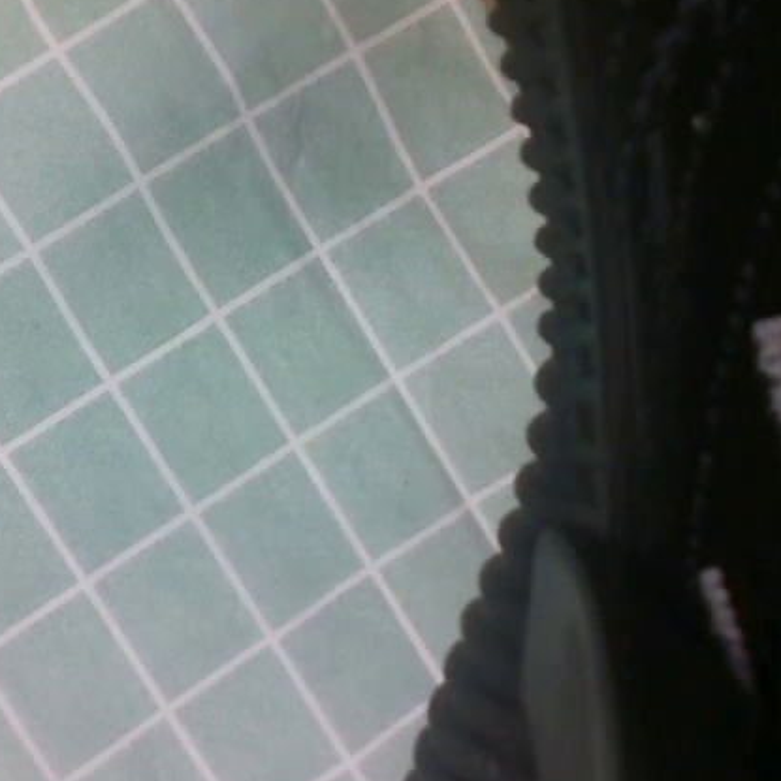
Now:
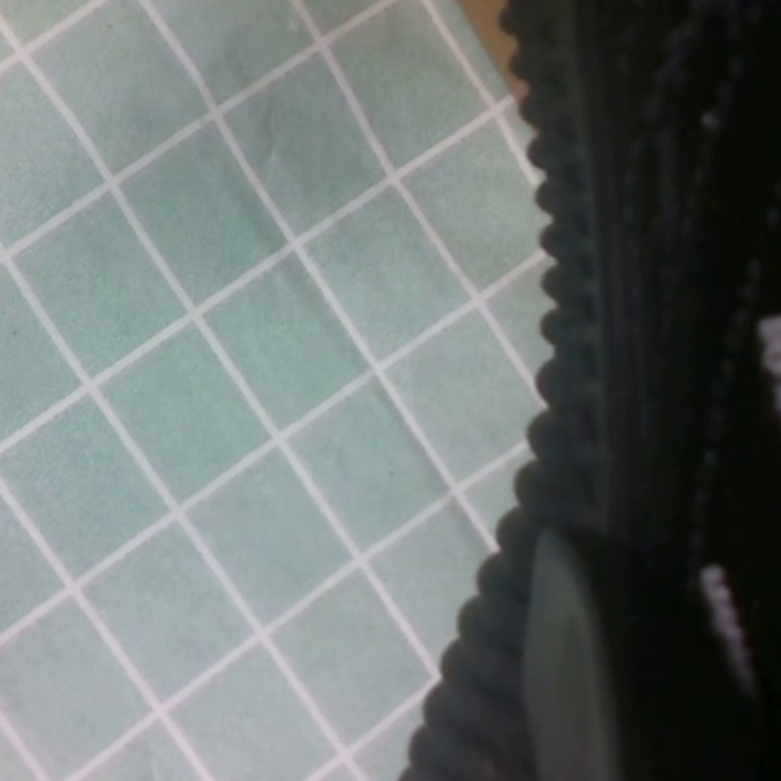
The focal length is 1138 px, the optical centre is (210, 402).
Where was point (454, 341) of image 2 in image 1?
[474, 353]
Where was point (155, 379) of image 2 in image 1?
[175, 379]
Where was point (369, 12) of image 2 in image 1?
[403, 23]
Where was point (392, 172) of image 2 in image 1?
[419, 182]
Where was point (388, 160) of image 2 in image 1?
[416, 171]
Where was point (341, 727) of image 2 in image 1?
[347, 734]
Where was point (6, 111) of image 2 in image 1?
[39, 107]
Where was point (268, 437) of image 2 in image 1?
[284, 441]
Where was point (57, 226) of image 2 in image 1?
[84, 223]
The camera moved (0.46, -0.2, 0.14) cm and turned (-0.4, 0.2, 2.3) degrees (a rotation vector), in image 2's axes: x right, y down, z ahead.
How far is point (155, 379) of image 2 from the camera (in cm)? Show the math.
Same point in image 1: (175, 379)
Lens distortion: small
Without the rotation = (175, 379) rotated by (0.4, -0.2, -2.3) degrees = (170, 373)
Disparity in x = 170 - 155 = 15 px
Pixels from centre = 170 - 210 = -40 px
Depth = (focal length · move right - pixels from centre · move ahead) / disparity = (1138 · 0.46 - (-40) · 0.14) / 15 = (523.48 - (-5.6)) / 15 = 529.08 / 15 = 35.3 cm
